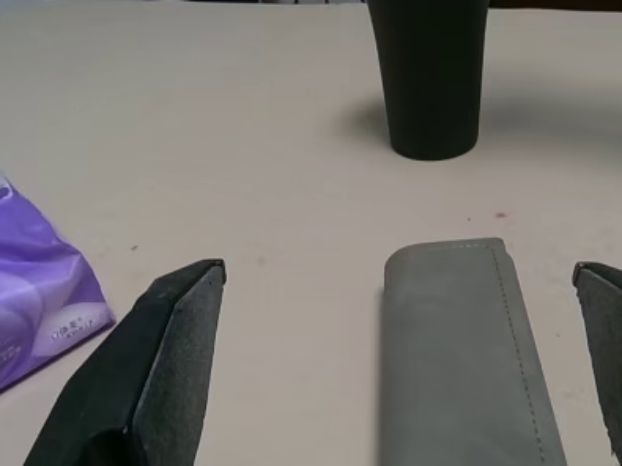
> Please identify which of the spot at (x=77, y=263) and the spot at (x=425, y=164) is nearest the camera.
spot at (x=77, y=263)
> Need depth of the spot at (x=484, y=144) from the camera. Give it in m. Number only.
0.402
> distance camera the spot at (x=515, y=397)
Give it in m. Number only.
0.197
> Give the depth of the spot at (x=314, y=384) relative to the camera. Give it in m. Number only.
0.251
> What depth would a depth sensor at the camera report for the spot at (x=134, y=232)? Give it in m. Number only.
0.375
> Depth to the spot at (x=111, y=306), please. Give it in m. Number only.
0.317
